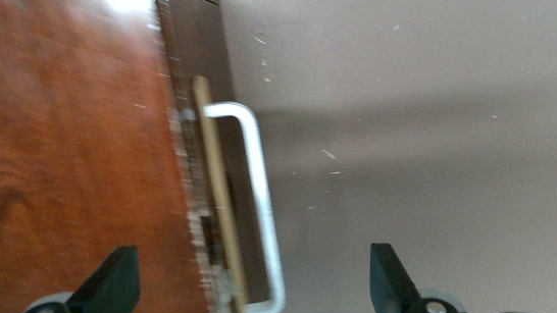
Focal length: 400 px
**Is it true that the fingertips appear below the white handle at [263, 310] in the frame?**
no

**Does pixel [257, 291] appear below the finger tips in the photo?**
yes

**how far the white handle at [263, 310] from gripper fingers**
15 centimeters

